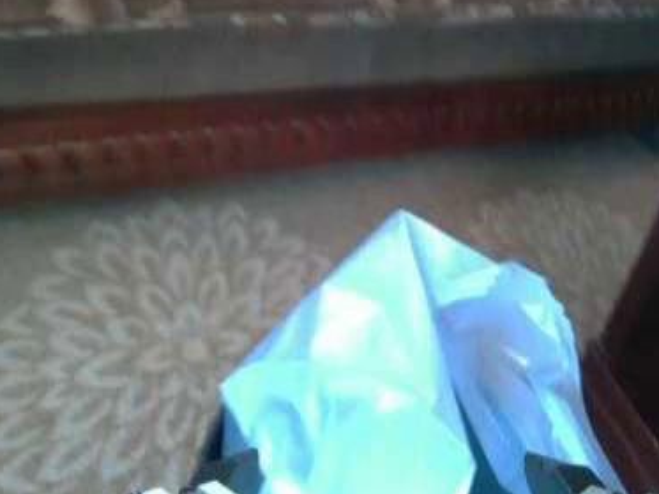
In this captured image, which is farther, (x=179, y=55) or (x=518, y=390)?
(x=179, y=55)

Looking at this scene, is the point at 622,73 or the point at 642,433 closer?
the point at 642,433

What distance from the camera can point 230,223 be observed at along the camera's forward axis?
831mm

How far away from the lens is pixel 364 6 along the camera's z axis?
64.6 centimetres

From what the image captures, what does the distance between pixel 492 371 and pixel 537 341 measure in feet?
0.10

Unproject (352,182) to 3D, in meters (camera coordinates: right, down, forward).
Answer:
(0.040, -0.078, 0.940)

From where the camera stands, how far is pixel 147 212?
816mm

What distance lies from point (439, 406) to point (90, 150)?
1.785ft

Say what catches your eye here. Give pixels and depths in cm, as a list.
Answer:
- garbage bag (401, 359): 29.8 cm

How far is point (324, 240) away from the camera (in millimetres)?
846

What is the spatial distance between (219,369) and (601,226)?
2.270 ft

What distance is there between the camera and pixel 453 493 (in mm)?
261

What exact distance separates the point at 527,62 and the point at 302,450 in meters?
0.75

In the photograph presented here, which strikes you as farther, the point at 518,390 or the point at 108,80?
the point at 108,80

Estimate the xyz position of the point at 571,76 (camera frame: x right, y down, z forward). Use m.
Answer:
(0.413, -0.218, 0.961)

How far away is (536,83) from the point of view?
0.94m

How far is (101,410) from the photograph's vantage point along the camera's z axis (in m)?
0.63

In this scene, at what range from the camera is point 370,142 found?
33.05 inches
